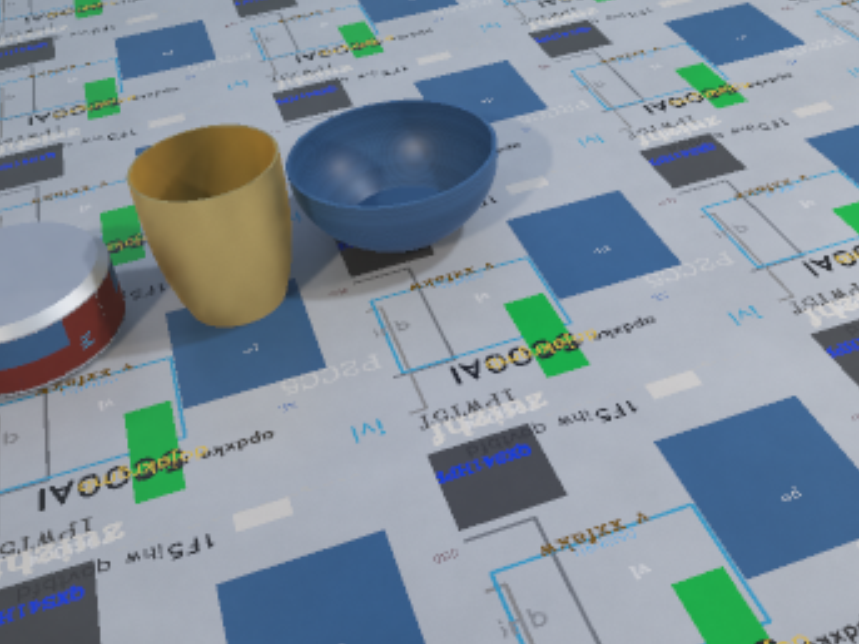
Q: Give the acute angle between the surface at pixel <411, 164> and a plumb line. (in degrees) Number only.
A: 43
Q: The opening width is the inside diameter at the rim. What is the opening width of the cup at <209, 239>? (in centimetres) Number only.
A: 5.9
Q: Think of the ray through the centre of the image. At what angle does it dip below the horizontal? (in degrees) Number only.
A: 38
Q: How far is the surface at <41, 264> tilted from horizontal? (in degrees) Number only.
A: 0
